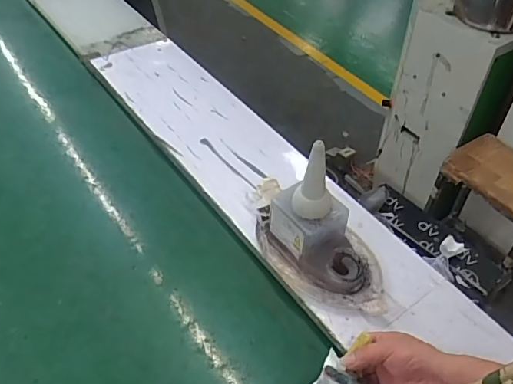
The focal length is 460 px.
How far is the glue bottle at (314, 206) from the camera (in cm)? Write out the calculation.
Edges: (314, 141), (313, 253)
Physical size ≈ 19.4 cm
Size in pixels = √((314 - 313)² + (253 - 141)²) = 112 px
Distance from the camera = focal length × physical size / size in pixels = 460 × 19.4 / 112 = 79.7 cm
